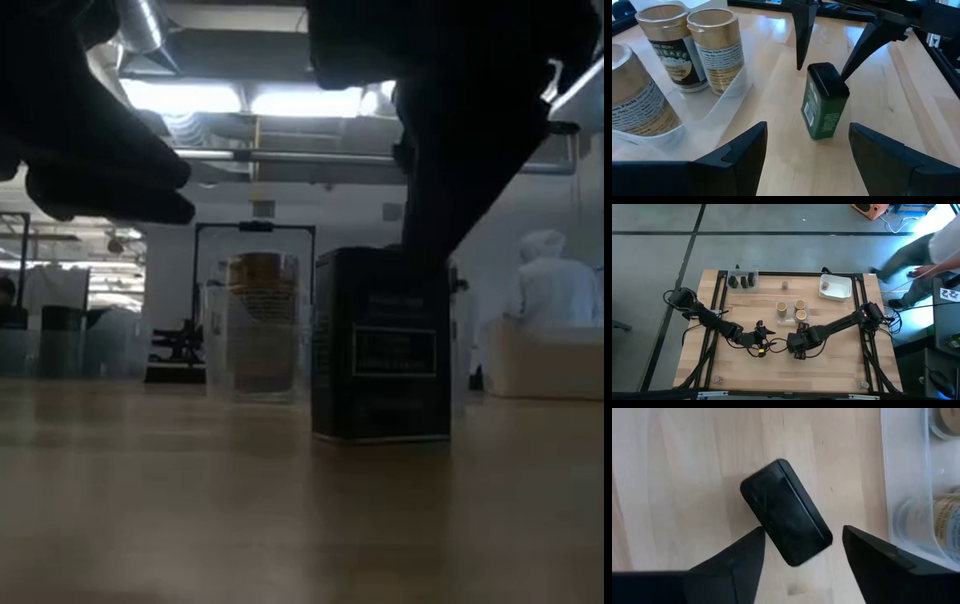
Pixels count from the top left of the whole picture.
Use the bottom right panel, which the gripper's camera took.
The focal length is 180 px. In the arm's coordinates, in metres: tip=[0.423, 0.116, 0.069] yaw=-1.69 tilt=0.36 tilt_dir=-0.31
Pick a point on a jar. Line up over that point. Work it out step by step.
Jar: pixel (948, 522)
Going straight down, the gripper lands at: (802, 536)
Offset right in the picture ~ 0.112 m
Offset up in the picture ~ 0.006 m
Picture right, in the arm's axes = (cos(yaw), sin(yaw)) = (cos(-1.69), sin(-1.69)) = (-0.119, -0.993)
Picture up, in the arm's axes = (-sin(yaw), cos(yaw)) = (0.993, -0.119)
Move = offset right * picture right + offset up * picture up = 0.112 * (-0.119, -0.993) + 0.006 * (0.993, -0.119) = (-0.007, -0.112) m
New position = tip + move = (0.423, 0.116) + (-0.007, -0.112) = (0.416, 0.004) m
Length of the move = sqrt((-0.007)**2 + (-0.112)**2) = 0.112 m
Lined up to begin with (within 0.02 m)? 0.112 >= 0.02, so no
